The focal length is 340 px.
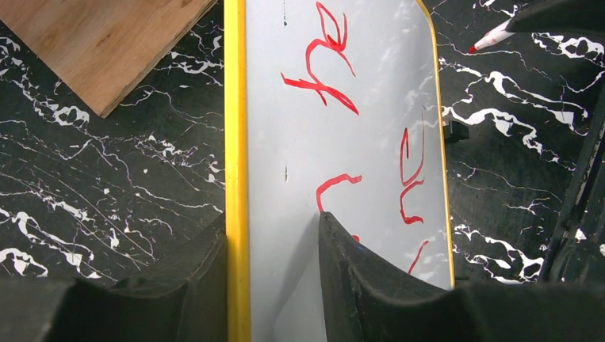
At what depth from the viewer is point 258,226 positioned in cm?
11.6

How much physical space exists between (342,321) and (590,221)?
0.384 meters

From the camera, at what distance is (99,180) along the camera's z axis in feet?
1.185

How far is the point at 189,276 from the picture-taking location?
0.249ft

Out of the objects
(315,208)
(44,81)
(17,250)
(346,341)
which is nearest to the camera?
(346,341)

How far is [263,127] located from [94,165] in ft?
1.054

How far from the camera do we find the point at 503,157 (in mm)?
358

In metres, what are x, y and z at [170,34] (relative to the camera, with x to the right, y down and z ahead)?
(-0.145, -0.150, 0.370)

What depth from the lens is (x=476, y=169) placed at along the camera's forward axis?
1.172ft

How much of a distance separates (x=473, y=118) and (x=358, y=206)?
249 mm

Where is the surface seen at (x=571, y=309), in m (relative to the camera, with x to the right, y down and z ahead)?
(0.025, 0.013, 0.033)

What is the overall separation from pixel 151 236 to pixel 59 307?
0.353m

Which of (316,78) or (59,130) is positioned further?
(59,130)

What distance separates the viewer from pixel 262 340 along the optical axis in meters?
0.109

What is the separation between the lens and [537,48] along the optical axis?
372mm

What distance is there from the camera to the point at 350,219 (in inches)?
6.68

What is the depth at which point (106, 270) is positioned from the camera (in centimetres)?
34.9

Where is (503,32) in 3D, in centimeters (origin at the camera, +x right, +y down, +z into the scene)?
(10.6, -7.3, 18.6)

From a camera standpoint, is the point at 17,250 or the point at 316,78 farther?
the point at 17,250

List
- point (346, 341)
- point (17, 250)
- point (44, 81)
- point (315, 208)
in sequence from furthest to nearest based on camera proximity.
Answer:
point (44, 81) → point (17, 250) → point (315, 208) → point (346, 341)

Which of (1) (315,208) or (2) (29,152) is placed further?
(2) (29,152)

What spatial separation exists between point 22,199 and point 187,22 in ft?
0.882

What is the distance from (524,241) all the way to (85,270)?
17.86 inches
